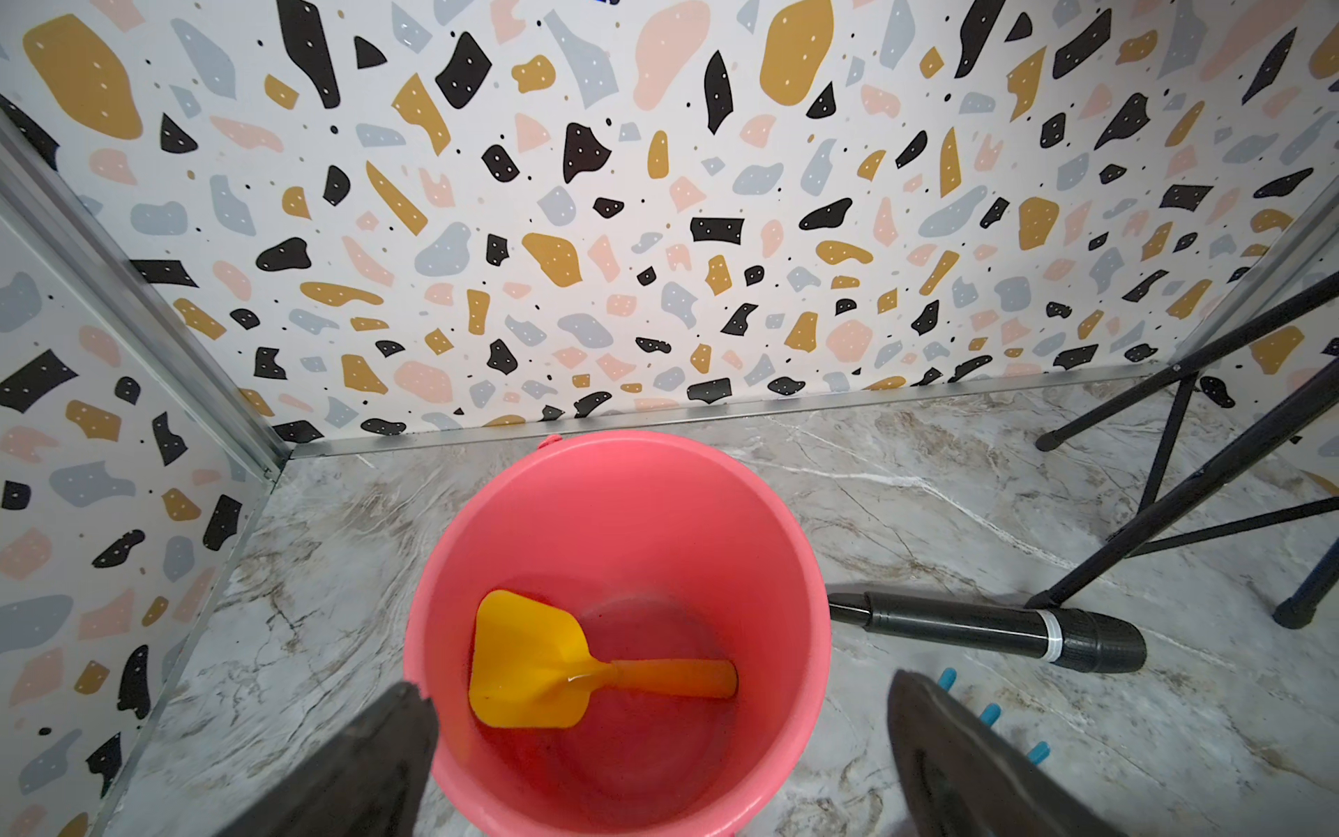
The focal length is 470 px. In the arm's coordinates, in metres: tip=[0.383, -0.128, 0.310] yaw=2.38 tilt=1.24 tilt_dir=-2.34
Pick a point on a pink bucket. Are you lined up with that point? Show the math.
Pink bucket: pixel (631, 506)
Spot straight below the gripper: below the image
Offset right in the image ≈ -0.018 m
Offset up in the image ≈ 0.175 m
Image right, in the arm's axes = (cos(yaw), sin(yaw)) = (cos(2.38), sin(2.38)) = (-0.724, 0.690)
Image up, in the arm's axes = (-sin(yaw), cos(yaw)) = (-0.690, -0.724)
Move = offset right * image right + offset up * image up = -0.018 * (-0.724, 0.690) + 0.175 * (-0.690, -0.724) = (-0.108, -0.139) m
Goal = tip + move = (0.383, -0.128) + (-0.108, -0.139) = (0.275, -0.267) m
Length of the move = sqrt((-0.108)^2 + (-0.139)^2) = 0.176 m
Lined up (within 0.02 m)? 0.176 >= 0.02, so no
